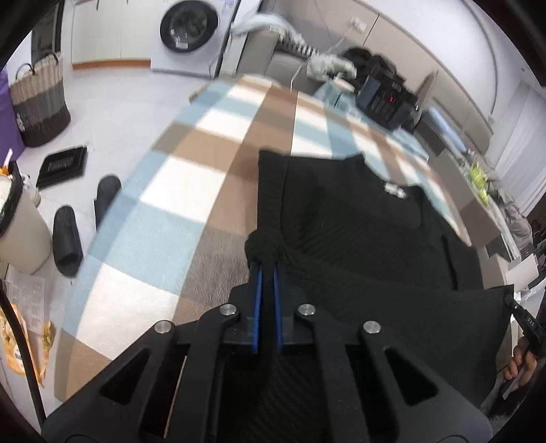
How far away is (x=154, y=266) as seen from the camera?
0.141m

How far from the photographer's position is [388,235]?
23.3 cm

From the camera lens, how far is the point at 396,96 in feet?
2.285

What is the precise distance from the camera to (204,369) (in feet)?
0.155

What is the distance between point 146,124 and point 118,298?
3.696ft

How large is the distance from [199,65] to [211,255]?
1.800m

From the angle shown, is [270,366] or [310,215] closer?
[270,366]

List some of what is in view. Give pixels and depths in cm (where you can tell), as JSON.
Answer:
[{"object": "checked table", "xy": [170, 190], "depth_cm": 18.5}, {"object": "black knit sweater", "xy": [358, 232], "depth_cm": 21.7}, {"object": "bin", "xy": [17, 224]}, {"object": "basket", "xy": [39, 102]}]

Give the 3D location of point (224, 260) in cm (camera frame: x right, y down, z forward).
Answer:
(-3.5, 3.7, 16.5)

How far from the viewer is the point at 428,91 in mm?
1707

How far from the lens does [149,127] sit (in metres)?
0.921

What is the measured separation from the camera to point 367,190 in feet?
0.899

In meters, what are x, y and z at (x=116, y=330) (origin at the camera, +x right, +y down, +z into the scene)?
(-0.106, 0.080, 0.102)

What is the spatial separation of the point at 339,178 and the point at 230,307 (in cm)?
22.7

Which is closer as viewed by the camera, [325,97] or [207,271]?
[207,271]

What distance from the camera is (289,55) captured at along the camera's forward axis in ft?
4.056

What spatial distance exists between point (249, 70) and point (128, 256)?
5.075 ft
